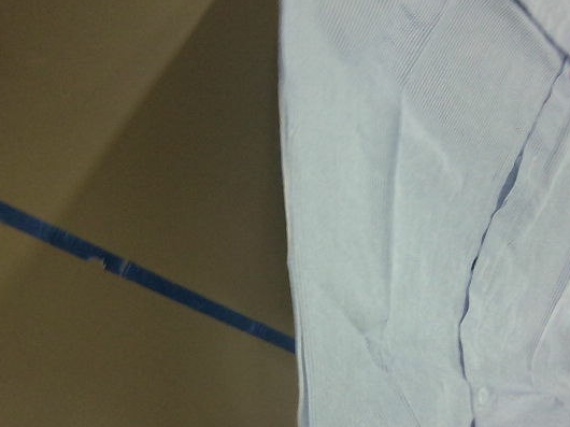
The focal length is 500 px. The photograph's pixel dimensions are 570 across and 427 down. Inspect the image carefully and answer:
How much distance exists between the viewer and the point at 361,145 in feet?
1.12

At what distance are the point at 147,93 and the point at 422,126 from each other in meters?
0.19

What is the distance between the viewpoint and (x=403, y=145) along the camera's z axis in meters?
0.36

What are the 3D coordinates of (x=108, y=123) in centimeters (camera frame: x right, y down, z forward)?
(-9.8, -5.0, 27.5)

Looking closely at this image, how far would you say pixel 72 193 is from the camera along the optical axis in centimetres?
27.2

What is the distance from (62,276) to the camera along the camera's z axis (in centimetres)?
27.5

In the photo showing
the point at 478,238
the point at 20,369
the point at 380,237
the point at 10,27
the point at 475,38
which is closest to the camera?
the point at 10,27

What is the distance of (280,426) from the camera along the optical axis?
0.35 meters

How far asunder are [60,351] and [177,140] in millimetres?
139

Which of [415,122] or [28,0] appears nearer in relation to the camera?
[28,0]

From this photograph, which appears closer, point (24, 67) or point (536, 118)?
point (24, 67)

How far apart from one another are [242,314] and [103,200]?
11.6cm

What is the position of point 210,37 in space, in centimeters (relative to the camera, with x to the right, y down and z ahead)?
(-4.3, -10.2, 29.3)

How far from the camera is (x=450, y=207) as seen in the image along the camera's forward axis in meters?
0.39

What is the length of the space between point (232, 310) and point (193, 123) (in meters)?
0.12

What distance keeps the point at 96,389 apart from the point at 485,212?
0.31m

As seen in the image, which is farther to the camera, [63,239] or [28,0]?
[63,239]

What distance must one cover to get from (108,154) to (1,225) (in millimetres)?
67

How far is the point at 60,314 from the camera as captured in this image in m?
0.28

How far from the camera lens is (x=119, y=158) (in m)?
0.28

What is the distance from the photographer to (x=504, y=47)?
1.290 feet

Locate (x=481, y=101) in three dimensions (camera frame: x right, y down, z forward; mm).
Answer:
(149, -85, 388)

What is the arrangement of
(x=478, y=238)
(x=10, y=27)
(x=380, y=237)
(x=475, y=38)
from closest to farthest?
1. (x=10, y=27)
2. (x=380, y=237)
3. (x=475, y=38)
4. (x=478, y=238)
